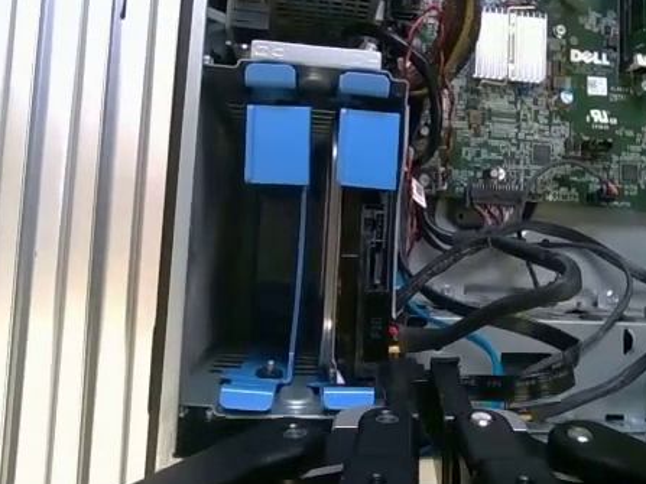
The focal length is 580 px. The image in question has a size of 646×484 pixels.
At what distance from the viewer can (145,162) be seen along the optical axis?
0.34m

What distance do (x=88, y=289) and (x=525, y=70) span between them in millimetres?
282

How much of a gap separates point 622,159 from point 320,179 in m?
0.23

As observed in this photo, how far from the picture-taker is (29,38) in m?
0.34

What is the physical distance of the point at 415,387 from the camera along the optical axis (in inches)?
5.53

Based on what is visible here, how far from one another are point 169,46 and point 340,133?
0.20m

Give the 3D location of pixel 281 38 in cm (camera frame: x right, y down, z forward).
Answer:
(-2.3, -11.3, 31.5)

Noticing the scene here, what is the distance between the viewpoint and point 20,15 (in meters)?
0.34

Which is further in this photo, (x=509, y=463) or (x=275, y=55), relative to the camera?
(x=275, y=55)

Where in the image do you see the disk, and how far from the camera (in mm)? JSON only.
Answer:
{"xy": [373, 237], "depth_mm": 195}

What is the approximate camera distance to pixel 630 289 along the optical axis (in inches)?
9.97

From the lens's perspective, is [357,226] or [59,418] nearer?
[357,226]

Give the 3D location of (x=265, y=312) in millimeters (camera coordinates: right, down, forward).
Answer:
(-31, 39, 321)

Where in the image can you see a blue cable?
(494, 359)

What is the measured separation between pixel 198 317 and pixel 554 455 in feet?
0.46

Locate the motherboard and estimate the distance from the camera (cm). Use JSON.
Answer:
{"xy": [593, 101], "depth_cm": 33.3}

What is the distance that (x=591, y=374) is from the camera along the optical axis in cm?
25.0

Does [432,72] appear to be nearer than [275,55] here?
No

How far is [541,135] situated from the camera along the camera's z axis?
0.33m

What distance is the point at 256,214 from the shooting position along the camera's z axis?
0.33 metres
